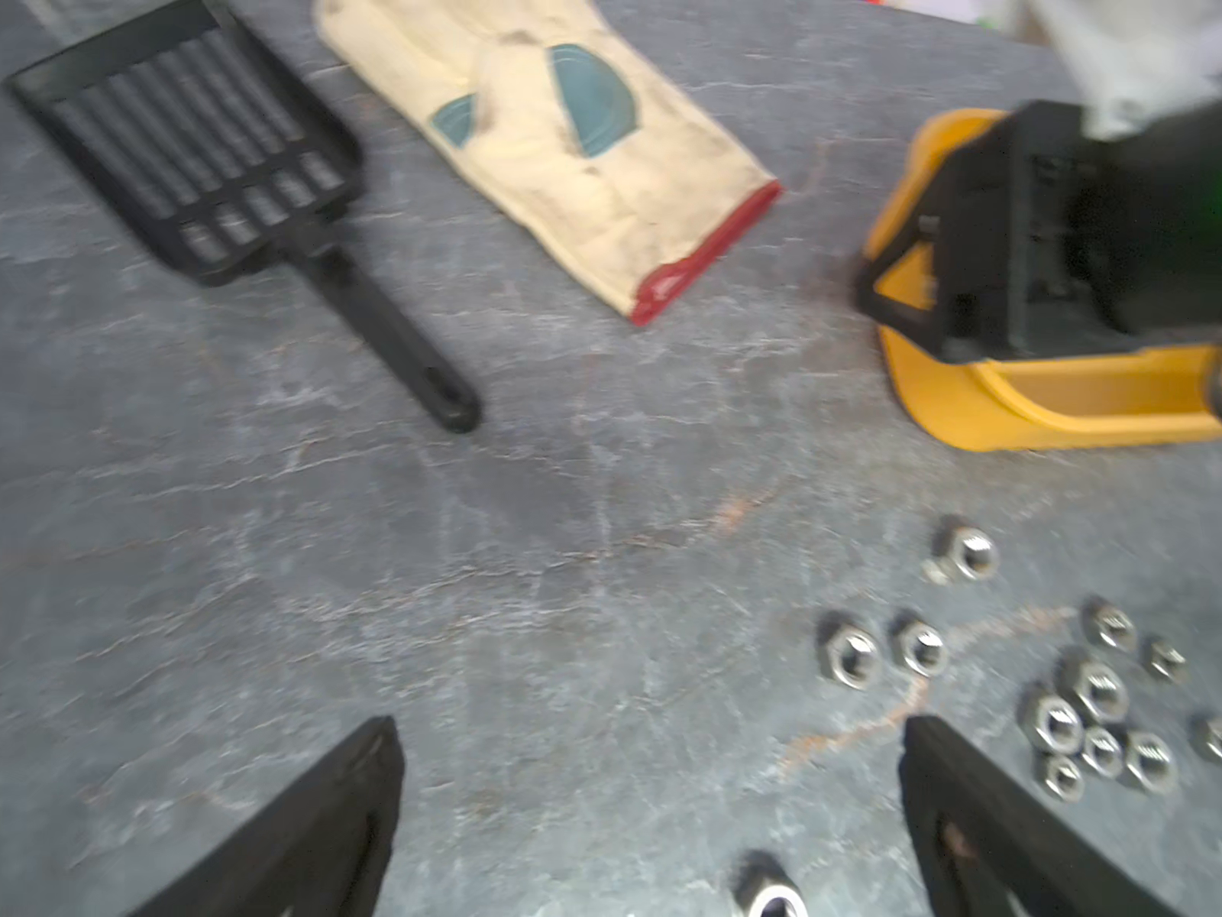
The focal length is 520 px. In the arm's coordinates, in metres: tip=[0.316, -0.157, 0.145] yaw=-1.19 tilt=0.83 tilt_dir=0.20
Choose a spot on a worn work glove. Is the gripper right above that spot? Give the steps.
Worn work glove: at (558, 122)
Where the gripper would land: (585, 692)
Offset right in the picture ≈ -0.026 m
Offset up in the picture ≈ 0.264 m
Picture right, in the arm's axes = (cos(yaw), sin(yaw)) = (cos(-1.19), sin(-1.19)) = (0.372, -0.928)
Picture up, in the arm's axes = (-sin(yaw), cos(yaw)) = (0.928, 0.372)
Move = offset right · picture right + offset up · picture up = -0.026 · (0.372, -0.928) + 0.264 · (0.928, 0.372) = (0.235, 0.122) m
Goal = tip + move = (0.316, -0.157) + (0.235, 0.122) = (0.551, -0.035) m
Distance to move = √(0.235² + 0.122²) = 0.265 m
Lined up (within 0.02 m)? 0.265 ≥ 0.02, so no
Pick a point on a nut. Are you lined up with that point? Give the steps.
Nut: at (1149, 759)
Where the gripper would land: (585, 692)
Offset right in the picture ≈ 0.266 m
Offset up in the picture ≈ -0.031 m
Picture right, in the arm's axes = (cos(yaw), sin(yaw)) = (cos(-1.19), sin(-1.19)) = (0.372, -0.928)
Picture up, in the arm's axes = (-sin(yaw), cos(yaw)) = (0.928, 0.372)
Move = offset right · picture right + offset up · picture up = 0.266 · (0.372, -0.928) + (-0.031) · (0.928, 0.372) = (0.070, -0.258) m
Goal = tip + move = (0.316, -0.157) + (0.070, -0.258) = (0.386, -0.415) m
Distance to move = √(0.070² + (-0.258)²) = 0.267 m
Lined up (within 0.02 m)? 0.267 ≥ 0.02, so no
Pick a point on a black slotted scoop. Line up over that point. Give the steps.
Black slotted scoop: at (212, 150)
Where the gripper would land: (585, 692)
Offset right in the picture ≈ -0.191 m
Offset up in the picture ≈ 0.231 m
Picture right, in the arm's axes = (cos(yaw), sin(yaw)) = (cos(-1.19), sin(-1.19)) = (0.372, -0.928)
Picture up, in the arm's axes = (-sin(yaw), cos(yaw)) = (0.928, 0.372)
Move = offset right · picture right + offset up · picture up = -0.191 · (0.372, -0.928) + 0.231 · (0.928, 0.372) = (0.143, 0.263) m
Goal = tip + move = (0.316, -0.157) + (0.143, 0.263) = (0.459, 0.106) m
Distance to move = √(0.143² + 0.263²) = 0.299 m
Lined up already (within 0.02 m)? 0.299 ≥ 0.02, so no
